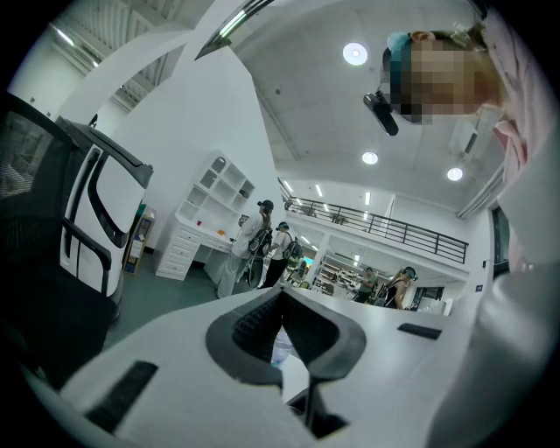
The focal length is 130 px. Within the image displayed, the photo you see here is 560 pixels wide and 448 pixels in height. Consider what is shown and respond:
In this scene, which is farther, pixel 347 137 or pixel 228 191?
pixel 347 137

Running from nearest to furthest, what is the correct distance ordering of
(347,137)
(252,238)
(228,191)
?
(252,238) → (228,191) → (347,137)

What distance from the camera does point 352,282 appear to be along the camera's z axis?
418.7 cm

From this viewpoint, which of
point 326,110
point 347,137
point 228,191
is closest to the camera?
point 228,191

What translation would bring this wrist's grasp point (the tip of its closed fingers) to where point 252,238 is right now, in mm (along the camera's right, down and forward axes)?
(-350, 146, 1533)

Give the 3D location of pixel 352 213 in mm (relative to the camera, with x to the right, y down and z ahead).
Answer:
(3062, -410, 5131)

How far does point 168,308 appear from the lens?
0.892 metres

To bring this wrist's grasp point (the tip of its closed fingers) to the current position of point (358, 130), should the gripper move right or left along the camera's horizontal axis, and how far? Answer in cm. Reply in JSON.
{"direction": "right", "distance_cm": 301.8}

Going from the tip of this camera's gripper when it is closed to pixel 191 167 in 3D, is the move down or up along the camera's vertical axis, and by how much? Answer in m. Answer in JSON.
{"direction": "up", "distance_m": 0.860}

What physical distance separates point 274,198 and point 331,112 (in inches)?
163.52

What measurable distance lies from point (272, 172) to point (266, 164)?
274mm

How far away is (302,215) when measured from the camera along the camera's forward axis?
5299 mm

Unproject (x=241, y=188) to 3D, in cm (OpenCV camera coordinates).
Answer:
(-69.3, -63.4, 234.4)

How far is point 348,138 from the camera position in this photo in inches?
177.07

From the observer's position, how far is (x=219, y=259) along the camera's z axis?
7.019 feet

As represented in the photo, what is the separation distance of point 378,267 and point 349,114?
622.2 cm

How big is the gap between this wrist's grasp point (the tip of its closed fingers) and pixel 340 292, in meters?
3.003

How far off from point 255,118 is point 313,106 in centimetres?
352.9

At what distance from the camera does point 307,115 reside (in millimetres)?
4436

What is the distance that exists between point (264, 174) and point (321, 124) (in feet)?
13.278

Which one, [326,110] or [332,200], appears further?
[332,200]

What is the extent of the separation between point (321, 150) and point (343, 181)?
1874 millimetres

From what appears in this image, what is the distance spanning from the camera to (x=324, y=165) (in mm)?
5820

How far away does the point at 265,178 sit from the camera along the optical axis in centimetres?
282.5

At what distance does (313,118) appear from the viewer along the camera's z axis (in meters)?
4.461

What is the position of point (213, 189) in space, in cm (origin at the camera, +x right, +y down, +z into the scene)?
(-101.9, -52.0, 189.6)

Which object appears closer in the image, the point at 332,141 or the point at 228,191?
the point at 228,191
